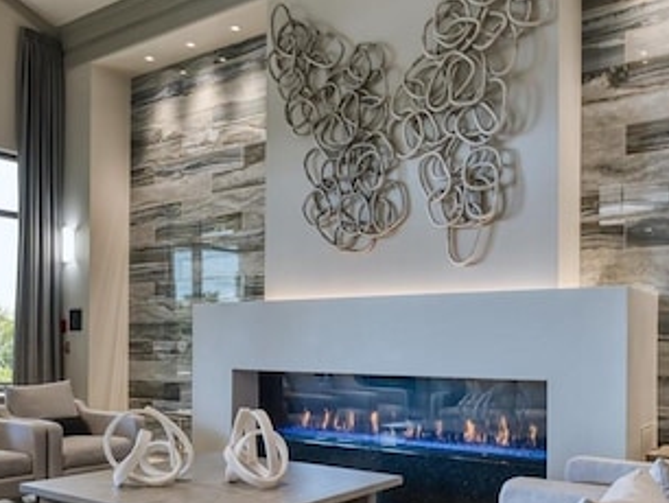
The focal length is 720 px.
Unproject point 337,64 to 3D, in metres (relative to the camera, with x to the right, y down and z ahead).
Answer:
(0.02, -1.34, 5.49)

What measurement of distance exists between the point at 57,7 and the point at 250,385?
4.16m

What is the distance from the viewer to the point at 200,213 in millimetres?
6821

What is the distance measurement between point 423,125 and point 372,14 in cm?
97

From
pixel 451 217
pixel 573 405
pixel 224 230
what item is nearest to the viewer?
pixel 573 405

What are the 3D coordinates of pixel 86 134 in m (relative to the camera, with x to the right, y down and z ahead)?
(-2.44, -1.12, 7.21)

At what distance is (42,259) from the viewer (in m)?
6.96

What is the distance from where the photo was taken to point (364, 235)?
17.0 ft

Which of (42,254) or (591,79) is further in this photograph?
(42,254)

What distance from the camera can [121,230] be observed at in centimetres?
733

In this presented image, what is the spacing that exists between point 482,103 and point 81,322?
173 inches

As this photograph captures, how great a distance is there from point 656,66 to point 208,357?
3788 mm

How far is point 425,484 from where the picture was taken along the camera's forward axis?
4.66m

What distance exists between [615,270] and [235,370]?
289 cm

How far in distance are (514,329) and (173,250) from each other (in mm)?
3762

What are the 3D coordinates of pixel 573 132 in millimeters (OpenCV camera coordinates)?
(1514, -733, 4739)

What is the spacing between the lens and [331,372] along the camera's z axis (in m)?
5.14

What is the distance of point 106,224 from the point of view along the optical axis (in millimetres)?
7190

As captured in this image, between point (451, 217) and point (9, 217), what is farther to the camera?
point (9, 217)

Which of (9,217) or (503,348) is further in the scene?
(9,217)

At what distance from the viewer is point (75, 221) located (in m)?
7.17

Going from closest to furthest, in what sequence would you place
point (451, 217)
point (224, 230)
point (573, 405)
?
1. point (573, 405)
2. point (451, 217)
3. point (224, 230)

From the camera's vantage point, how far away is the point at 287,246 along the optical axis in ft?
18.4
